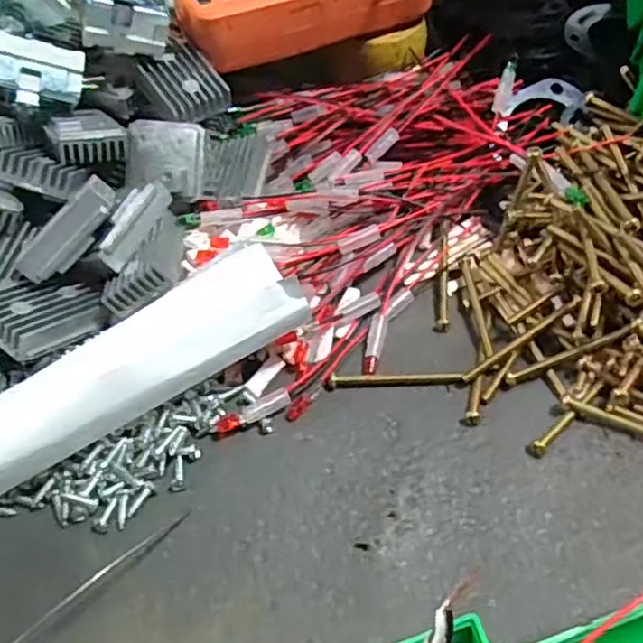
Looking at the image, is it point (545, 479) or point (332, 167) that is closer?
point (545, 479)

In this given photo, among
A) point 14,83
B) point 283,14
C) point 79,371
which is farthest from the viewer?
point 283,14

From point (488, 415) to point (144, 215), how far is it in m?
0.165

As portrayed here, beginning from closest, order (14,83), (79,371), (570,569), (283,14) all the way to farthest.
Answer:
(570,569) < (79,371) < (14,83) < (283,14)

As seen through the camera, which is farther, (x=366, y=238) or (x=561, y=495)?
(x=366, y=238)

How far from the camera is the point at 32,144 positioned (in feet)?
0.995

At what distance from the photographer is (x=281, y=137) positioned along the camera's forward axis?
33.2cm

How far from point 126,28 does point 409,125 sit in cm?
13.8

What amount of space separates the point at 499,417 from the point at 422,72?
187mm

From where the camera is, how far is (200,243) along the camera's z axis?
287mm

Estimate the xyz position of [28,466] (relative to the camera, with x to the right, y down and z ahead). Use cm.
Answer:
(-10.1, 5.0, 22.7)

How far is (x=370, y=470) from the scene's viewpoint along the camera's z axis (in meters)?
0.242

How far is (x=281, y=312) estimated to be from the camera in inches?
9.38

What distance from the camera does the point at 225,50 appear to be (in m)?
0.319

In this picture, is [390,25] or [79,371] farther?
[390,25]

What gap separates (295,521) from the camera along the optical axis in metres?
0.234

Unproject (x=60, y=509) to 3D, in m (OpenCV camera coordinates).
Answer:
(-0.094, 0.068, 0.236)

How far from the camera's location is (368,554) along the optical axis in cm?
22.4

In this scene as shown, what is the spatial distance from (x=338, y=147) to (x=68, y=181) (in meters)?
0.127

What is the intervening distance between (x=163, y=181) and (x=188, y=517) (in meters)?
0.144

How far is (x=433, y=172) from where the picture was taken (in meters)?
0.306

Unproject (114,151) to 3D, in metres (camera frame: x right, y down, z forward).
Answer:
(-0.096, -0.079, 0.305)

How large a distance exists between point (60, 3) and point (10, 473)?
0.669ft
